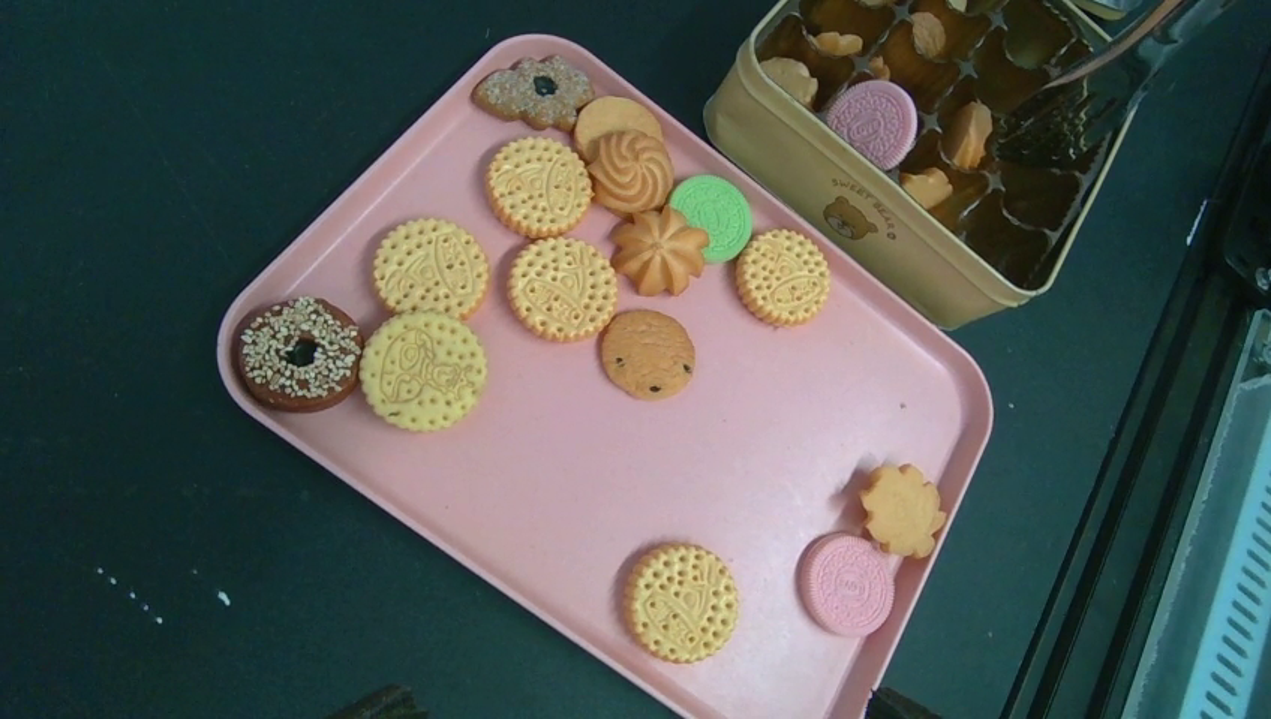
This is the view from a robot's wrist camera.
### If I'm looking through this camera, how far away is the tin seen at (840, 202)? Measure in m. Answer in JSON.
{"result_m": 0.314}

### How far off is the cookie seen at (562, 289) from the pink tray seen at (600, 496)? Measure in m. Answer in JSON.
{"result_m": 0.090}

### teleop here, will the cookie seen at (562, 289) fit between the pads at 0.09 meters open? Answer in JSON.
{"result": true}

